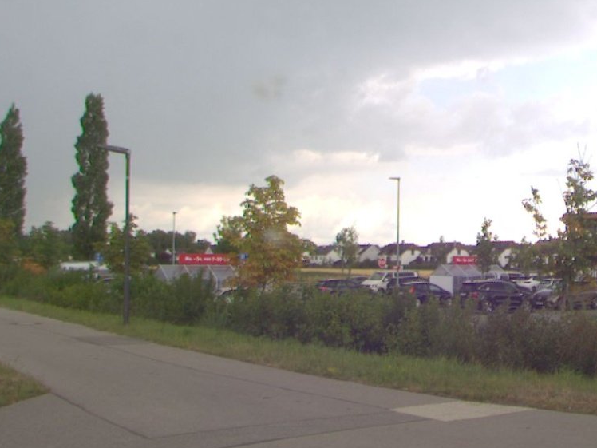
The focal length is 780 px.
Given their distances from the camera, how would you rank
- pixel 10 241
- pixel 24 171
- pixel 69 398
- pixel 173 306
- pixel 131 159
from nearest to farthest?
pixel 69 398 → pixel 131 159 → pixel 173 306 → pixel 10 241 → pixel 24 171

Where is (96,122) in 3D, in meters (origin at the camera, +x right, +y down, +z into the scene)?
(-19.07, -9.45, 82.35)

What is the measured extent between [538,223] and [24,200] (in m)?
69.8

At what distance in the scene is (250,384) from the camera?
958 centimetres

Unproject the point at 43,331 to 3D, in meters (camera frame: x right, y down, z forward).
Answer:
(-5.37, 2.26, 18.38)

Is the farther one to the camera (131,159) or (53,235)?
(53,235)

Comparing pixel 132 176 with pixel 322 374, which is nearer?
pixel 322 374

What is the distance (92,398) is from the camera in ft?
27.9

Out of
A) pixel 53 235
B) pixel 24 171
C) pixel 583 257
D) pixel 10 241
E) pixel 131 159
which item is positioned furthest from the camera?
pixel 24 171

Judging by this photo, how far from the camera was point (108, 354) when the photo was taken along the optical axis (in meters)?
13.3

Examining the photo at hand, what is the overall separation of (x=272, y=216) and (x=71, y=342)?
36.5ft

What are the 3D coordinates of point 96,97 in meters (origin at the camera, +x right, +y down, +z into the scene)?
(-19.01, -11.69, 82.00)

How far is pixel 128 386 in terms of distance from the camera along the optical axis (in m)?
9.48

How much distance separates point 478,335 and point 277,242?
1292 cm

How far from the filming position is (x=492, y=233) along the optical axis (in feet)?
150

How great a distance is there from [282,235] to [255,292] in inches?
142

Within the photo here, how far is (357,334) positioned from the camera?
672 inches

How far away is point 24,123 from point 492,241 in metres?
50.0

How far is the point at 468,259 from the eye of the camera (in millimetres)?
51433

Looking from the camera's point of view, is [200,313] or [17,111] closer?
[200,313]

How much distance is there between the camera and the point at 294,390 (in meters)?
9.12

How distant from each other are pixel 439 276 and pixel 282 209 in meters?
26.4

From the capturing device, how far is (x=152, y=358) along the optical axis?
497 inches
